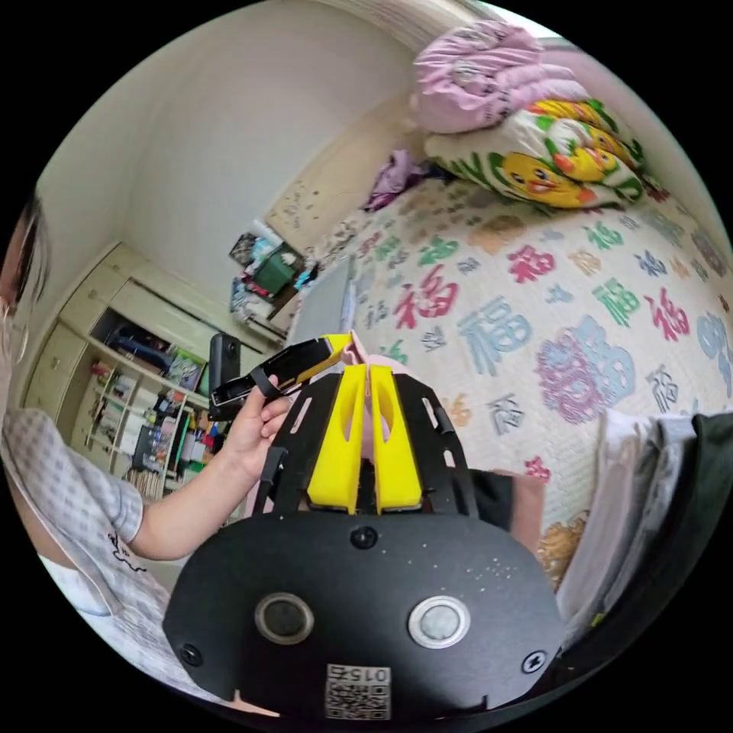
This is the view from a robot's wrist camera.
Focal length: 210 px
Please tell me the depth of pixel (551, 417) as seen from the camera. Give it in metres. Close to 0.246 m.
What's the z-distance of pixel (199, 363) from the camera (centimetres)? It's roughly 221.4 cm from the lens.
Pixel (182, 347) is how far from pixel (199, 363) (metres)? Just about 0.299 m.
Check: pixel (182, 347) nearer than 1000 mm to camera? no
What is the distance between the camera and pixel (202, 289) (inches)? I'd estimate 90.7 in.
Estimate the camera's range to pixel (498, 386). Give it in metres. It's about 0.332 m away.
